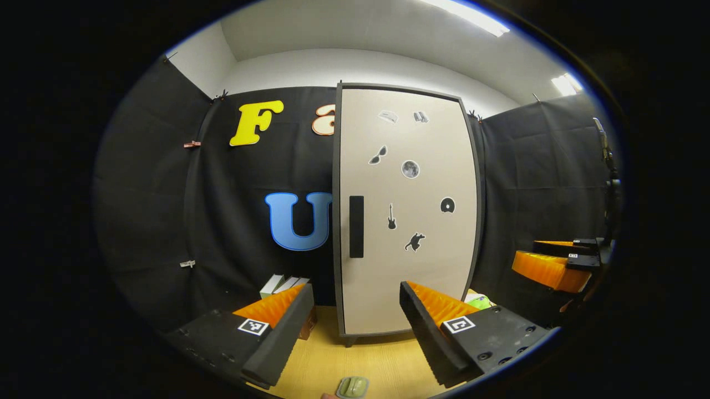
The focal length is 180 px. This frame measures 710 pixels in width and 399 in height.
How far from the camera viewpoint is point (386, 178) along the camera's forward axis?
1.231ft

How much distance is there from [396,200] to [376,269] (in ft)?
0.60

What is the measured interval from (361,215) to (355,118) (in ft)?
0.85

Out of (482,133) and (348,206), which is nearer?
(348,206)

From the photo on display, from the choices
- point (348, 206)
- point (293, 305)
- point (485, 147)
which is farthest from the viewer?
point (485, 147)

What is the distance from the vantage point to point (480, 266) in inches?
34.29

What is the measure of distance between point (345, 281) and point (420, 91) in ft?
2.03

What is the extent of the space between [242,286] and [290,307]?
0.90 m

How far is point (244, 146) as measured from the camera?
28.67 inches

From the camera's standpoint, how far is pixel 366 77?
88.8 centimetres

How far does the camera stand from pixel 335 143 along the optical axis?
1.243ft

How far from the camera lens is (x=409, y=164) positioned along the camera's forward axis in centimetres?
37.7

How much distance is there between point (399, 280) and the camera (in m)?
0.38

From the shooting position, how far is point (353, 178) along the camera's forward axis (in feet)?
1.23

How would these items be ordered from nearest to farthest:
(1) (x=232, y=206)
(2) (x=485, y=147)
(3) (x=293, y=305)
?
1. (3) (x=293, y=305)
2. (1) (x=232, y=206)
3. (2) (x=485, y=147)

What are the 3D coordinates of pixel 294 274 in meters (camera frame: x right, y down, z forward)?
(-0.281, 0.383, 0.746)

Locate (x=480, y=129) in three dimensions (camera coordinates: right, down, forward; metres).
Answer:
(0.862, -0.562, 0.877)

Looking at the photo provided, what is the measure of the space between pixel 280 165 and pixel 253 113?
40.5 cm

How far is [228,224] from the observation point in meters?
0.68

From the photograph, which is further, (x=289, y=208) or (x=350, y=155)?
(x=289, y=208)

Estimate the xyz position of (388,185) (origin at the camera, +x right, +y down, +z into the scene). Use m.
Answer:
(0.074, -0.041, 0.375)

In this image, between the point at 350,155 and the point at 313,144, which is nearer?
the point at 350,155

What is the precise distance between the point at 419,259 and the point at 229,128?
1073mm
